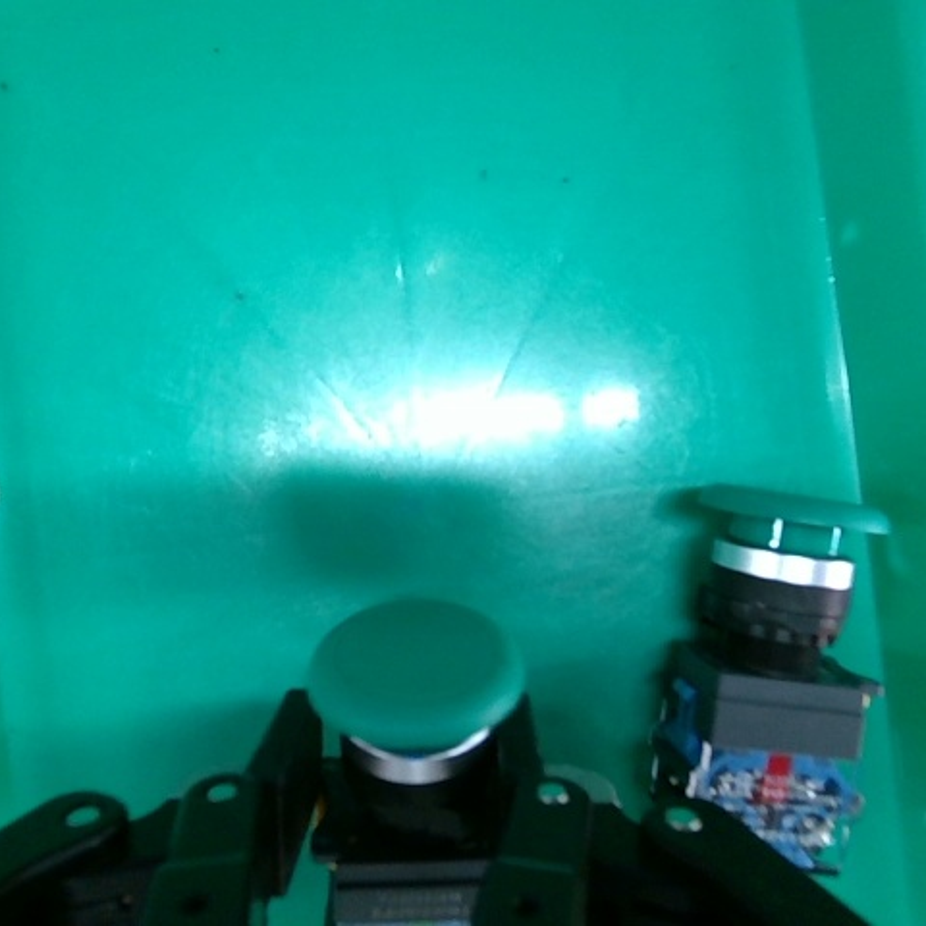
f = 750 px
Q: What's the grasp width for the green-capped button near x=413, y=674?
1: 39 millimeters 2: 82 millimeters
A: 1
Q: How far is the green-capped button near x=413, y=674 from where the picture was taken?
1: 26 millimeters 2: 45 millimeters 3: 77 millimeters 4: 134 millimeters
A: 4
